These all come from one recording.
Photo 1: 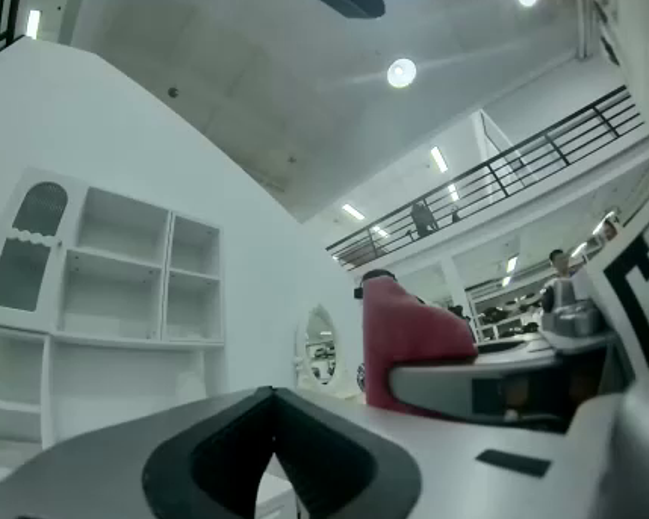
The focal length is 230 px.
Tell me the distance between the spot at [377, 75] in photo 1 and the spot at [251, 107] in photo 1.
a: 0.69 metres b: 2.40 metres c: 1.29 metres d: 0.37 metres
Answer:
b
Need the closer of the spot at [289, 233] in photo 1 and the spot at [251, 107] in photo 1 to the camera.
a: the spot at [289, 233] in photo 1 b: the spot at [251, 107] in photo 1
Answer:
a
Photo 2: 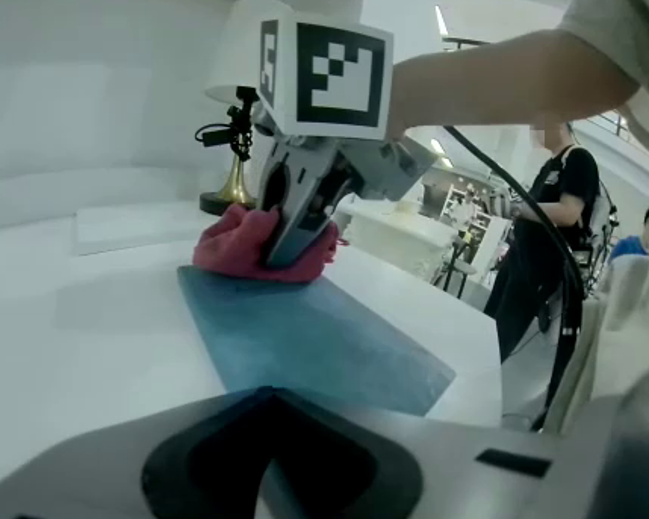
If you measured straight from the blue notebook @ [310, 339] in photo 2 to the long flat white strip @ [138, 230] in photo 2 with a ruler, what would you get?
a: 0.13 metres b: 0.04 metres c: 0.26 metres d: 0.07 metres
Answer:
c
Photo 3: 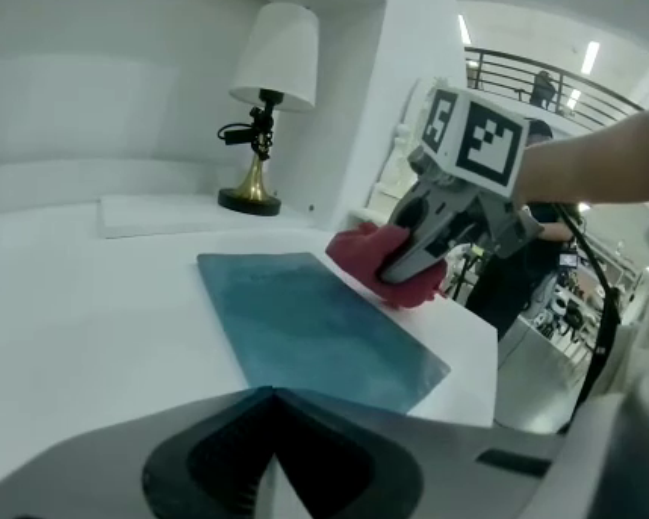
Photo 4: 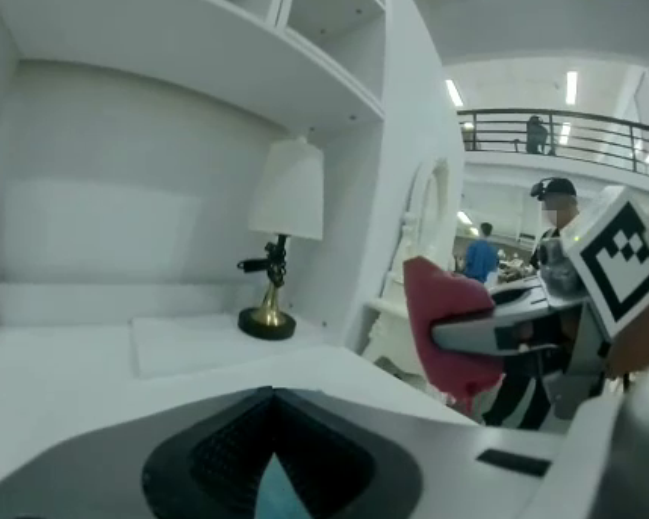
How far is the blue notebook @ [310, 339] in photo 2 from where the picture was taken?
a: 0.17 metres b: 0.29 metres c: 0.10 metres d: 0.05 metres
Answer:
a
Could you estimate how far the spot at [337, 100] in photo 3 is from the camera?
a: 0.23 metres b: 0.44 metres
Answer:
b
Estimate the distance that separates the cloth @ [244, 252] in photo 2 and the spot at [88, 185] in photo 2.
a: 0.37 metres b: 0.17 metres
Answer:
a
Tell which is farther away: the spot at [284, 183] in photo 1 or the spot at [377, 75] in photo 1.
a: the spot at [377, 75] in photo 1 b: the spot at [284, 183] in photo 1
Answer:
b
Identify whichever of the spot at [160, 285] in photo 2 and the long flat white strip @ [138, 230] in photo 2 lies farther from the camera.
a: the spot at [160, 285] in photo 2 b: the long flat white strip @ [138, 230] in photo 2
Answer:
b
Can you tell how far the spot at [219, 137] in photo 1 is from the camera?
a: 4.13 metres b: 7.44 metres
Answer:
a
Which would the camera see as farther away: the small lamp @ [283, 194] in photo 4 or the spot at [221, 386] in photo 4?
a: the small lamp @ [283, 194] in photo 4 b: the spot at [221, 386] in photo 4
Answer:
a
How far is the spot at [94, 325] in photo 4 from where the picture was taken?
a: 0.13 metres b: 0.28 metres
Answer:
b
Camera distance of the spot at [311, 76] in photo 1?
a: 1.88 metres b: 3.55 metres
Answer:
b
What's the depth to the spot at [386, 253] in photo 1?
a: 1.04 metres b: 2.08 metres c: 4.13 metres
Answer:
c
